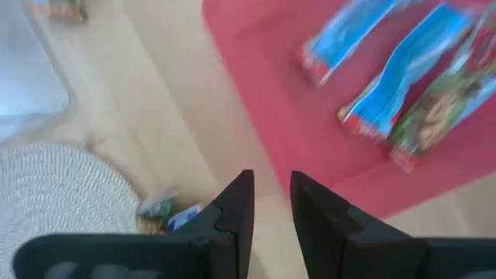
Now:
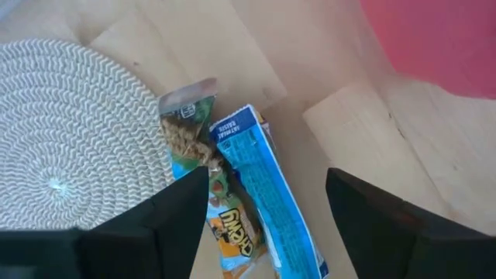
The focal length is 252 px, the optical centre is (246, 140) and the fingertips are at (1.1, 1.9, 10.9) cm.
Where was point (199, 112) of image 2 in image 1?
[163, 209]
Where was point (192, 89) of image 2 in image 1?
[160, 195]
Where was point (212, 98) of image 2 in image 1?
[173, 199]
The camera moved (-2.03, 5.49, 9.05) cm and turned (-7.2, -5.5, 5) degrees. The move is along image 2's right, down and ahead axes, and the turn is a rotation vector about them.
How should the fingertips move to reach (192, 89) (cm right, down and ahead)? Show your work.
Match in image 1: (160, 195)
Lens distortion: small
Corrected for the turn = (160, 195) rotated by (7.2, 5.5, -5) degrees = (191, 167)
Disparity in y = 167 - 89 = 78 px
Pixels from centre = 167 - 140 = 27 px
Depth = (focal length * move down - pixels from centre * move ahead) / disparity = (252 * 5.49 - 27 * 9.05) / 78 = (1383.48 - 244.35) / 78 = 1139.13 / 78 = 14.6 cm
Right of the camera = (x - centre x) * depth / focal length = (192 - 246) * 14.6 / 252 = -3.1 cm
Down from the camera = (y - centre y) * depth / focal length = (89 - 140) * 14.6 / 252 = -3.0 cm
From the fingertips = (right, down, depth) - fingertips = (-3.1, -3.0, 14.6) - (1.1, 1.9, 10.9) = (-4.2, -4.9, 3.7) cm
Is that point where the fingertips would close? no
